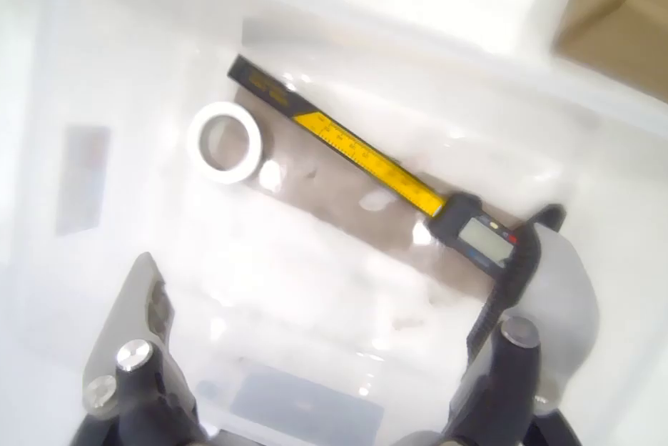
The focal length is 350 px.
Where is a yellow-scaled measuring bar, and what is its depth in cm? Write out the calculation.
Location: (246, 74)
Opposite edges: (233, 64), (440, 208)
Apparent size = √((440 - 233)² + (208 - 64)²) = 252 px
Physical size ≈ 16.1 cm
Distance = focal length × physical size / apparent size = 350 × 16.1 / 252 = 22.4 cm
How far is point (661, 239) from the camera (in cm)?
22.1
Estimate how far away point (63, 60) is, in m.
0.233
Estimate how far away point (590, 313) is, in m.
0.084
